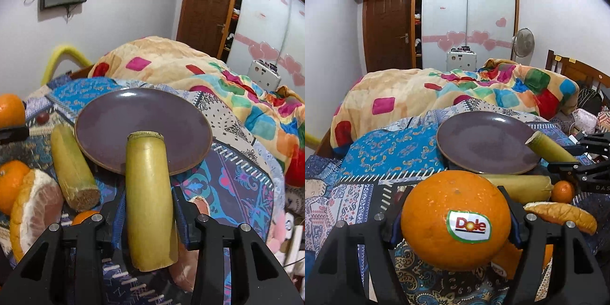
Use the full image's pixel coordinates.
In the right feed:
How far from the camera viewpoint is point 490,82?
2.251 feet

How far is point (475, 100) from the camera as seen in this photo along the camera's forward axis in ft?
1.482

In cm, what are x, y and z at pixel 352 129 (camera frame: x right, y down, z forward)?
(-42.2, -9.2, 46.4)

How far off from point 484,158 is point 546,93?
0.598 m

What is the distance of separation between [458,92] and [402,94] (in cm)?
22.8

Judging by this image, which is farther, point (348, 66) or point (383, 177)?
point (348, 66)

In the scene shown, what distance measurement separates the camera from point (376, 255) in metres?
0.043

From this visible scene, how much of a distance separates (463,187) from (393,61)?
8.803 ft

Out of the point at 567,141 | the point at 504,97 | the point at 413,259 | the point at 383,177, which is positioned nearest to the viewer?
the point at 413,259

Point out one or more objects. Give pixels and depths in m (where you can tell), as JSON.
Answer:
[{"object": "Dole sticker", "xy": [455, 220], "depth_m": 0.060}, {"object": "brown wooden door", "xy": [387, 35]}, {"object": "standing fan", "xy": [523, 43], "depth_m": 1.239}, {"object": "patterned blue bedspread", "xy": [389, 150], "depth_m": 0.247}]

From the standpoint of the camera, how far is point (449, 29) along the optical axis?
1.405 meters

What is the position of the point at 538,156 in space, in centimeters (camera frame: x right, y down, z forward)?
(13.1, 0.8, 20.6)

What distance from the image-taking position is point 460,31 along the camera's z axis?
1450mm

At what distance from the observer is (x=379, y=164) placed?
0.220m

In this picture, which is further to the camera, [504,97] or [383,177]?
[504,97]

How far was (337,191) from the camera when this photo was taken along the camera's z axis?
17.1cm

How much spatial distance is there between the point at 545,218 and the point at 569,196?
0.071 metres

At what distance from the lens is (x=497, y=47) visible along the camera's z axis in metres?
1.672
